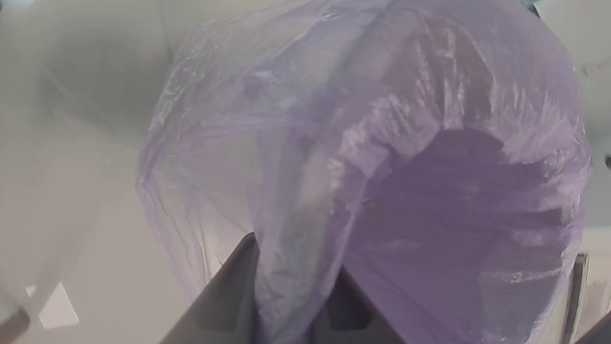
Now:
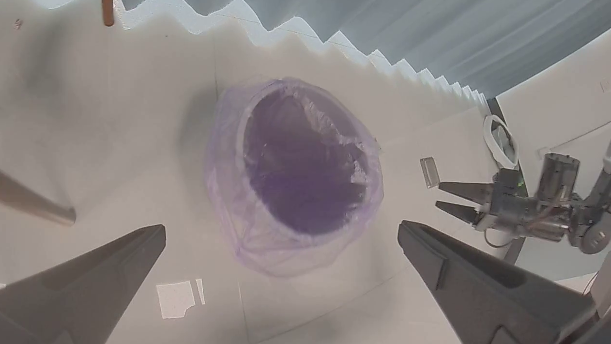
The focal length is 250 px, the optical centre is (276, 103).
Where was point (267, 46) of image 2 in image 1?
out of view
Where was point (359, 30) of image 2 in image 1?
out of view
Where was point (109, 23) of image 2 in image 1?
out of view
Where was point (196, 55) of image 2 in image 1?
[133, 12]
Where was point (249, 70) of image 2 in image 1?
[227, 13]
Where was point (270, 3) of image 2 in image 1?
out of view
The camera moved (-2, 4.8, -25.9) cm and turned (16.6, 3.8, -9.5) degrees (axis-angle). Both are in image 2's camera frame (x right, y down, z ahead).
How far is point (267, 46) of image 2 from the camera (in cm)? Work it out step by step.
Same point in image 1: out of view, so can't triangulate
Depth by eye ~ 76.8 cm
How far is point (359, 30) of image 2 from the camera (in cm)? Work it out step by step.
Same point in image 1: out of view, so can't triangulate
Depth by eye ~ 89.2 cm
